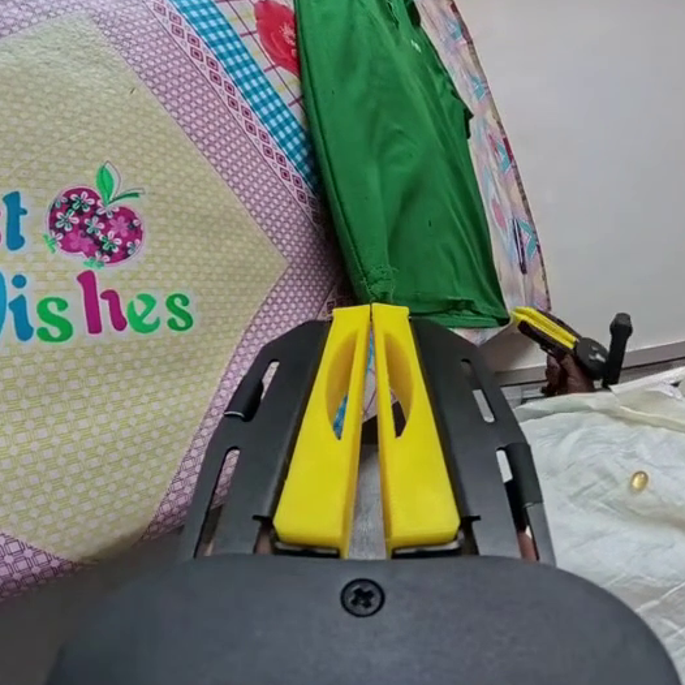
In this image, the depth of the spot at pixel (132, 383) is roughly 12.8 centimeters.
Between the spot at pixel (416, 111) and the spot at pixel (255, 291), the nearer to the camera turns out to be the spot at pixel (255, 291).
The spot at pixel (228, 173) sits 17.7 centimeters from the camera.
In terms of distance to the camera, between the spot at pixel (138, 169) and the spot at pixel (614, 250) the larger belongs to the spot at pixel (614, 250).
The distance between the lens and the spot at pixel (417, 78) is 50.4 centimeters.
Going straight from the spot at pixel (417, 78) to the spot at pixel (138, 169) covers 56.1 centimeters.
